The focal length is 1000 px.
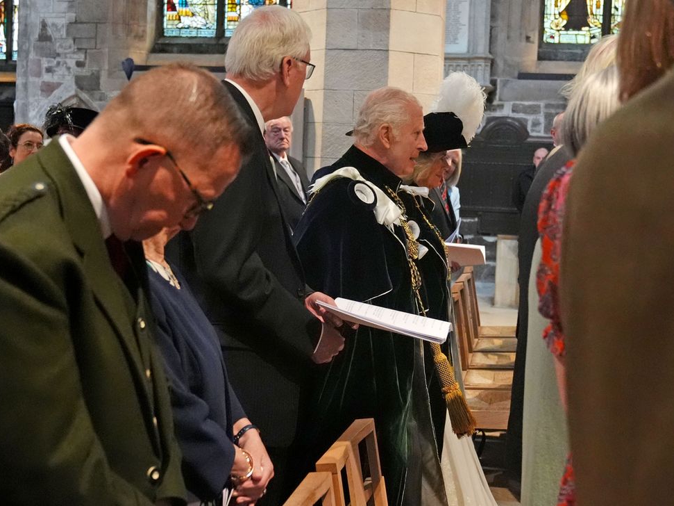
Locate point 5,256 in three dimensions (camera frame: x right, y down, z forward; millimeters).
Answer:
(-413, 4, 1247)

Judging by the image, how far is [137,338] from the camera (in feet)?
4.82

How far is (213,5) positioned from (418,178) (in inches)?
376

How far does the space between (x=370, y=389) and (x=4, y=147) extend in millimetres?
2094

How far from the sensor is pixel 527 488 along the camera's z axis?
2.19m

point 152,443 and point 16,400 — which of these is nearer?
point 16,400

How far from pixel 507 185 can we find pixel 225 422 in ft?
32.3

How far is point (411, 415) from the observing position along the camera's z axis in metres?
3.23

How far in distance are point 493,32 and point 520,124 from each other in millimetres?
1159

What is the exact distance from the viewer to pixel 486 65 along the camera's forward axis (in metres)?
11.8

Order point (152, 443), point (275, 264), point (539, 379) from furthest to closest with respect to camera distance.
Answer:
1. point (275, 264)
2. point (539, 379)
3. point (152, 443)

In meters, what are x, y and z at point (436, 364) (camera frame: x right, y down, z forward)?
(0.34, 0.38, 3.42)

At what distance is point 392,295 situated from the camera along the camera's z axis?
3191 mm

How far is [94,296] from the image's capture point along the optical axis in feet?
4.53

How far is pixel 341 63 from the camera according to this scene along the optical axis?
536 centimetres

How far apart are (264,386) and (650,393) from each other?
214 centimetres

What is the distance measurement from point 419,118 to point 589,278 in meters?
2.80

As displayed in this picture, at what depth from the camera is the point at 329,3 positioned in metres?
5.32

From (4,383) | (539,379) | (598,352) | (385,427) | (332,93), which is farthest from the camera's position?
(332,93)

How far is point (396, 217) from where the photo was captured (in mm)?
3187

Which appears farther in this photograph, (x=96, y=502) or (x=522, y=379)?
(x=522, y=379)

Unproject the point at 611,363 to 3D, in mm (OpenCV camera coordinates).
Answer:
(172, 69, 628)
